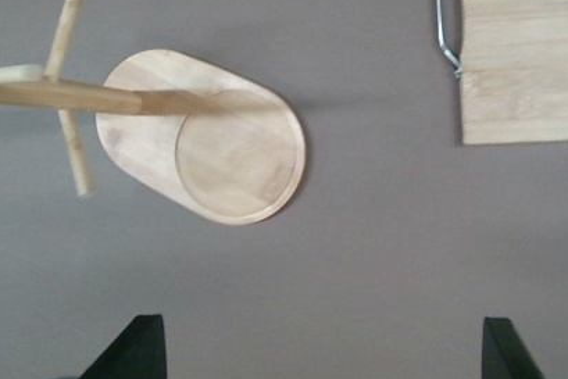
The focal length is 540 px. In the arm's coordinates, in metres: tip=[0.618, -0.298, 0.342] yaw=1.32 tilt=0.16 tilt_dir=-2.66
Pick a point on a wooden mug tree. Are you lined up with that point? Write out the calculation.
Wooden mug tree: pixel (203, 135)
Spot straight below the gripper: (385, 220)
Error right in the picture ≈ -0.172 m
Error up in the picture ≈ 0.085 m
Picture right, in the arm's axes = (cos(yaw), sin(yaw)) = (cos(1.32), sin(1.32)) = (0.248, 0.969)
Picture up, in the arm's axes = (-sin(yaw), cos(yaw)) = (-0.969, 0.248)
Move = error right * picture right + error up * picture up = -0.172 * (0.248, 0.969) + 0.085 * (-0.969, 0.248) = (-0.125, -0.146) m
Target = tip + move = (0.618, -0.298) + (-0.125, -0.146) = (0.493, -0.444) m
Distance to move = sqrt((-0.125)^2 + (-0.146)^2) = 0.192 m
Lined up (within 0.02 m)? 0.192 >= 0.02, so no
